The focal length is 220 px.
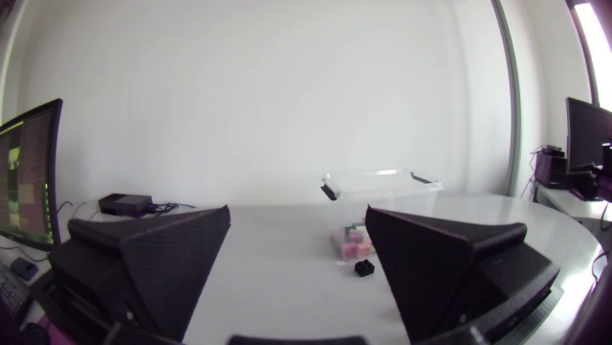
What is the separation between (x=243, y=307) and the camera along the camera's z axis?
0.308 metres

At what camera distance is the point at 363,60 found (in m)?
0.771

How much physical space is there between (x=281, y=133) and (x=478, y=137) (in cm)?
104.5

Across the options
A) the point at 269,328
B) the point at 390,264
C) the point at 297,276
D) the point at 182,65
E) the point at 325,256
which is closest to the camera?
the point at 390,264

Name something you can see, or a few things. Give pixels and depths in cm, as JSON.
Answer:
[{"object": "container", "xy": [402, 195], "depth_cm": 41.1}]

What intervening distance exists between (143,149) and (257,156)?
501mm

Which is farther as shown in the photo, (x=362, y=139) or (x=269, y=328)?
(x=362, y=139)

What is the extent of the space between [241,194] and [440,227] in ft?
2.642

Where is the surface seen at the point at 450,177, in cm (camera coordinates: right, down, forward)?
(76.7, 10.7, 88.1)

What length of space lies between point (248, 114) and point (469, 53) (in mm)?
1183

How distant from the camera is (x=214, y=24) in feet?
2.307

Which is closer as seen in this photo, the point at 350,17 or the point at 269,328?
the point at 269,328

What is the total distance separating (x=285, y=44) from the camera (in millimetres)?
740

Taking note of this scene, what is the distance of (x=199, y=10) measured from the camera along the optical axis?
685mm

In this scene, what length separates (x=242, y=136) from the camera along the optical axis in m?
0.778

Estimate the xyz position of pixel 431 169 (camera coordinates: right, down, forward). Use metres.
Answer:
(0.622, 0.059, 0.864)

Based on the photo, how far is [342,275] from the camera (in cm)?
40.1

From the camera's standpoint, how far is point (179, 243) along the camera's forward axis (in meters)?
0.061
